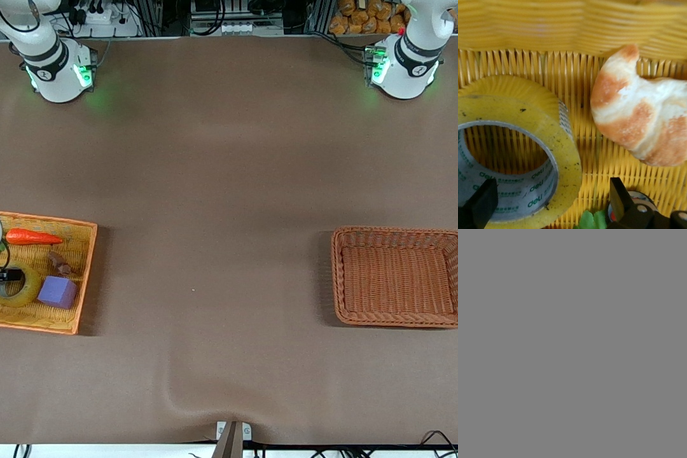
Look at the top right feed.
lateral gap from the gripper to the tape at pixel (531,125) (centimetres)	left by 0.9
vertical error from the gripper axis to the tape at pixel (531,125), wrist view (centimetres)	up by 5.8
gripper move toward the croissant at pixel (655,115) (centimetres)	right by 6.5 / up by 6.2 / back by 3.9
